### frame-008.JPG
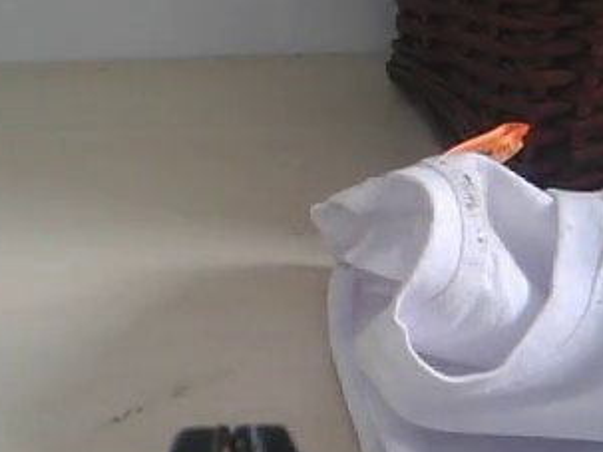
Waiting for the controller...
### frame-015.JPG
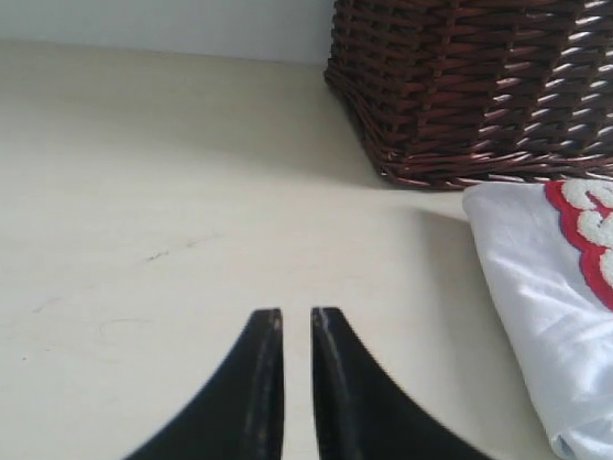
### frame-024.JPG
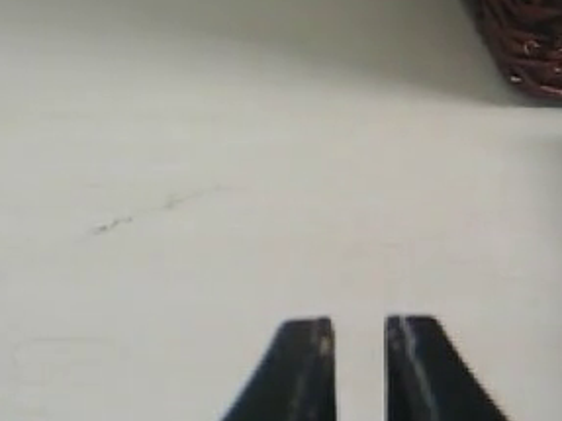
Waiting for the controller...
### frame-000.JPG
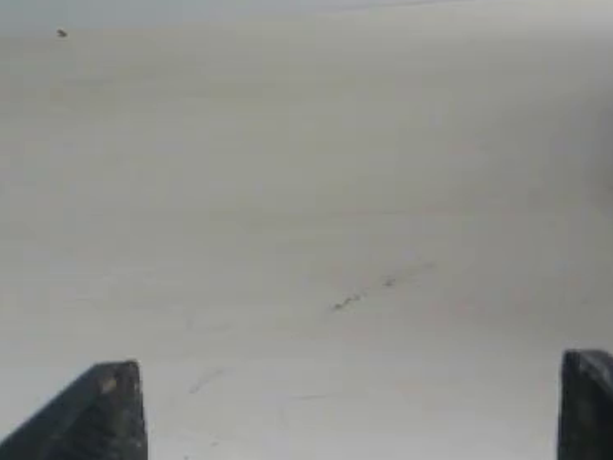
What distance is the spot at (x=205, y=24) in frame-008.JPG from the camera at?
66.8 centimeters
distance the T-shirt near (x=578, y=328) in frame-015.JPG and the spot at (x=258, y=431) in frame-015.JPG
29.9 centimeters
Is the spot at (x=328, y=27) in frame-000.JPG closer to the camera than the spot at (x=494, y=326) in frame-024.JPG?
no
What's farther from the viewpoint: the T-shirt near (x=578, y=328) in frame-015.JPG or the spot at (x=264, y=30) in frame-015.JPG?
the spot at (x=264, y=30) in frame-015.JPG
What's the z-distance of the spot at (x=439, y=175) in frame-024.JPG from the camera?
42.0 centimeters
